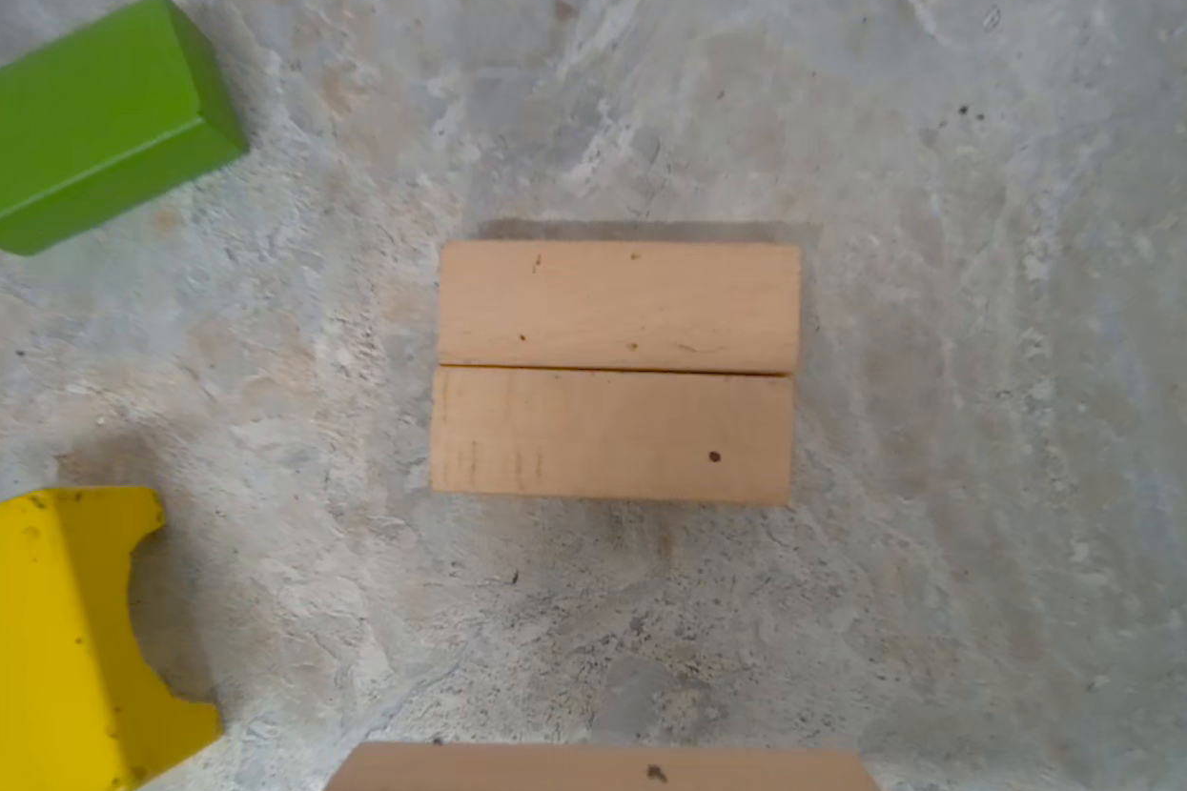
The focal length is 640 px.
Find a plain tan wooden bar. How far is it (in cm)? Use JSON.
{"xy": [527, 429], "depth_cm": 13.4}
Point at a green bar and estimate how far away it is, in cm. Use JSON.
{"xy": [101, 119], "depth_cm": 14.0}
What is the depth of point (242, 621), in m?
0.152
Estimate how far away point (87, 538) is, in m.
0.131
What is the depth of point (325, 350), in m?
0.151
